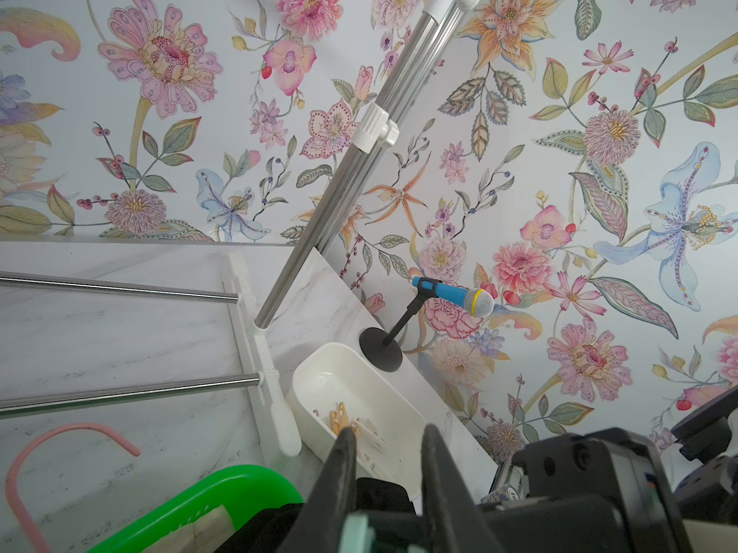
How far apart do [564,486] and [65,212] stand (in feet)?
2.299

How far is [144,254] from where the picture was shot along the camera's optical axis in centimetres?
56.6

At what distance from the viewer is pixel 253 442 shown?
17.07 inches

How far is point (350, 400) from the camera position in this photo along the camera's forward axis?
1.879ft

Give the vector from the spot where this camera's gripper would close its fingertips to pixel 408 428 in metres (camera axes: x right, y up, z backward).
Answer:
(0.066, -0.205, -0.460)

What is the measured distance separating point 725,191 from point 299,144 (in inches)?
31.97

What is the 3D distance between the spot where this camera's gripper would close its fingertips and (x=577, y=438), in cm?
7.6

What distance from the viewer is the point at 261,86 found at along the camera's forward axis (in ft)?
1.908

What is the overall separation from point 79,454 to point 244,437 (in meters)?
0.161

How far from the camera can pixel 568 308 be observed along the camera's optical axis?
2.048ft

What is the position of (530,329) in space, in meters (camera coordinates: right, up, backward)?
(0.360, -0.109, -0.667)

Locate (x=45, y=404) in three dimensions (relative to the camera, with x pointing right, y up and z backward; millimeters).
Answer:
(-318, -119, -333)

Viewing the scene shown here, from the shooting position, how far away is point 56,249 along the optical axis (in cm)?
48.6

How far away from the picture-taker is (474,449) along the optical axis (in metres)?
0.668

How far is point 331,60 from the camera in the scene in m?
0.628

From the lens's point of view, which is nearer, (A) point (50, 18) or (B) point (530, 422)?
(A) point (50, 18)

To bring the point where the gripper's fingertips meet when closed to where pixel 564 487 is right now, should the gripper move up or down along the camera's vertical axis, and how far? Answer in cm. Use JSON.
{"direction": "down", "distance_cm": 2.6}

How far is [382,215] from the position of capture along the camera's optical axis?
2.865 feet

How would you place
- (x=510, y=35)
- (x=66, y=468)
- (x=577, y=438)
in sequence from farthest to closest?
(x=510, y=35)
(x=66, y=468)
(x=577, y=438)

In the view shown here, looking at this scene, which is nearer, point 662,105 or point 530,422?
point 662,105

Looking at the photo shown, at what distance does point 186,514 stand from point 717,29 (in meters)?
0.957

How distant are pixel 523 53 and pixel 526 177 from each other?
25.3 cm

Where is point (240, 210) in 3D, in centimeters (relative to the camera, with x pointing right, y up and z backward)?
(-29.4, 14.3, -73.6)

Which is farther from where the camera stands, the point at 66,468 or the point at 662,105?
the point at 662,105

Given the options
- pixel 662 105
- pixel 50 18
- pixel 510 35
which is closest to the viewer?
pixel 50 18

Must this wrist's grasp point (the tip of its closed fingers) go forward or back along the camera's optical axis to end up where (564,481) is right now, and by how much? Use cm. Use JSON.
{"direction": "forward", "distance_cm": 1.8}

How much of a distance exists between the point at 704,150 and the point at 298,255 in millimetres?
705
